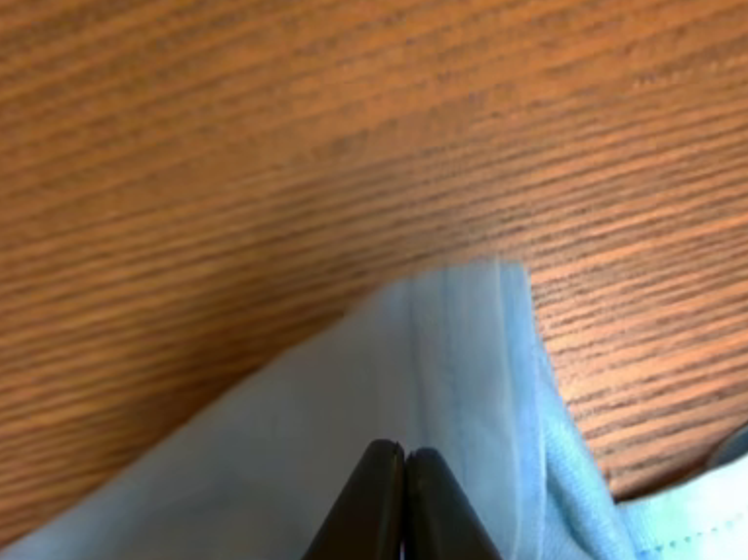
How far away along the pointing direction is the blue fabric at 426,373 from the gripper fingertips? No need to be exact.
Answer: Around 3 cm to go.
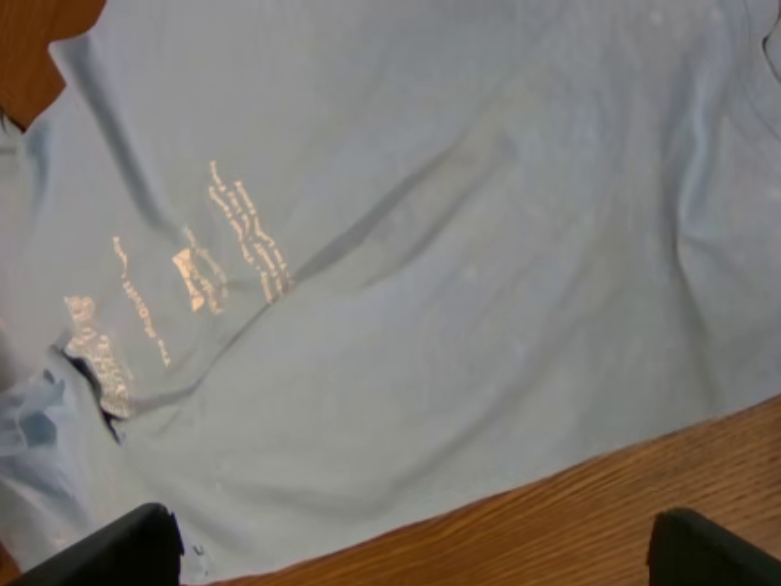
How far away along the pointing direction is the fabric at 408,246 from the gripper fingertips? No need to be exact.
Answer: Around 19 cm to go.
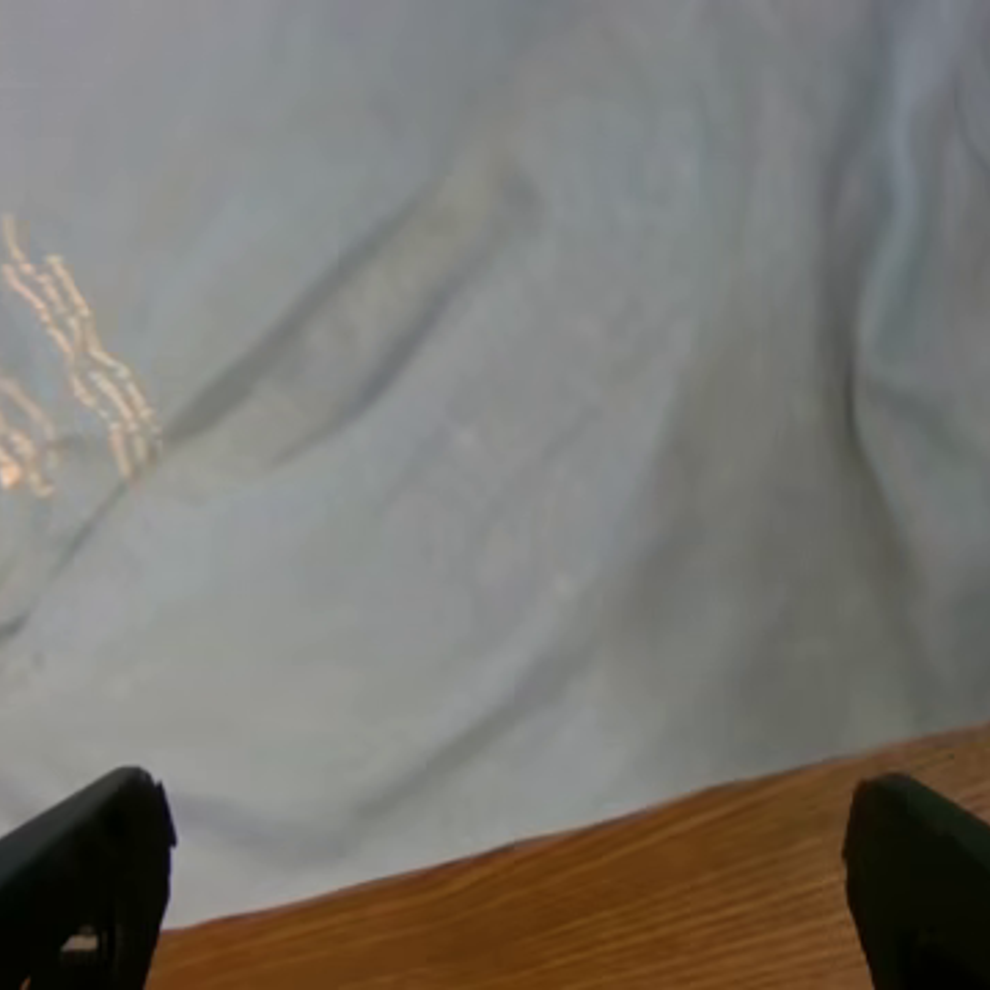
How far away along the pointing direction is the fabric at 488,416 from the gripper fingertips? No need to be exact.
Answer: Around 12 cm to go.
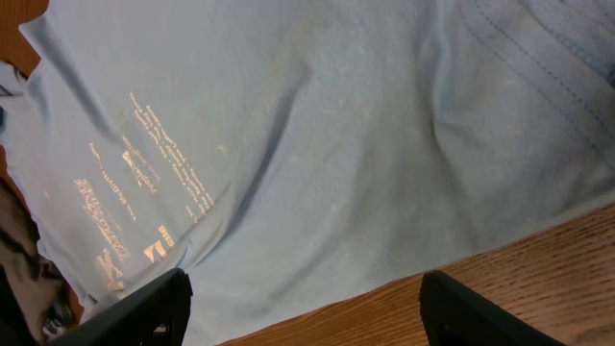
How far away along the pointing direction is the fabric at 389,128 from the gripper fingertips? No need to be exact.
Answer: Around 8 cm to go.
